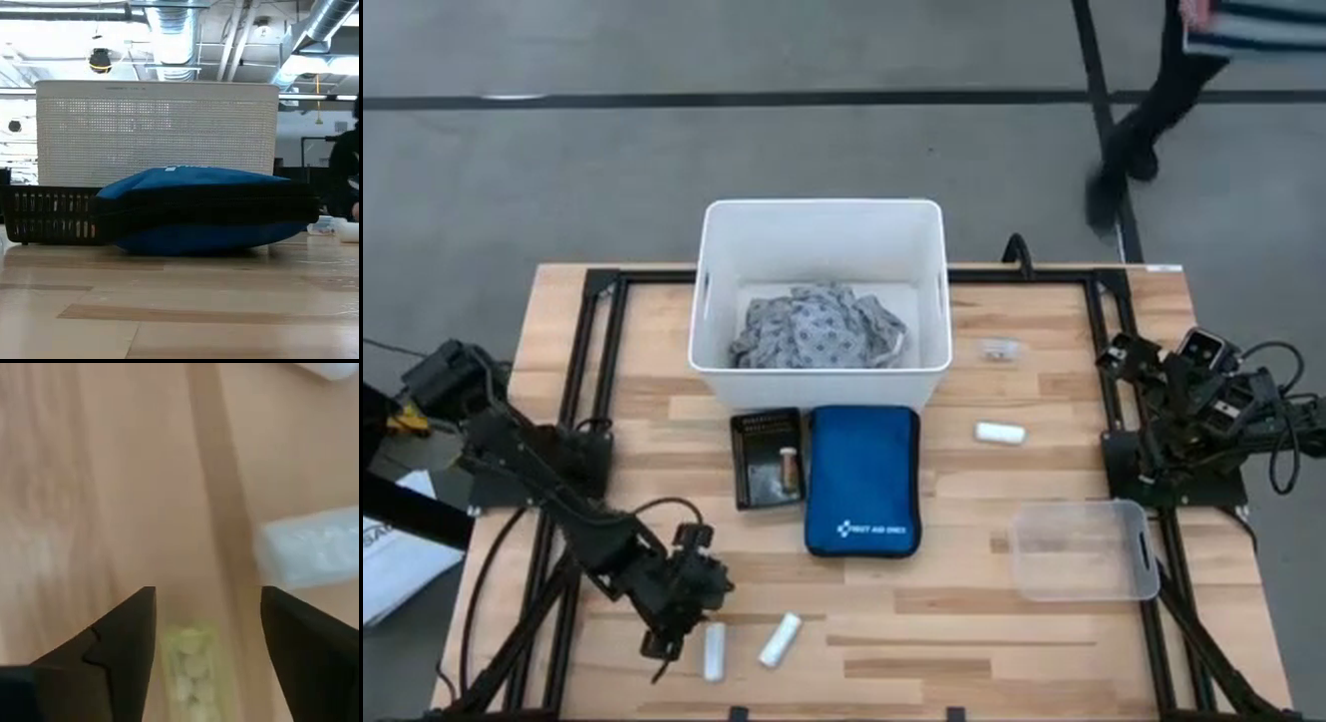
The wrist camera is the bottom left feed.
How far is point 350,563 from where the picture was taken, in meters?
0.123 m from the camera.
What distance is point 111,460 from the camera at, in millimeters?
It's roughly 131 mm from the lens.
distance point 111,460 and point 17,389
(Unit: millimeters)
Just about 46 mm.
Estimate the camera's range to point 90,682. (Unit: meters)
It's 0.049 m away.
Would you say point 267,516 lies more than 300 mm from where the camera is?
no
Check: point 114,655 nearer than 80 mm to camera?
yes
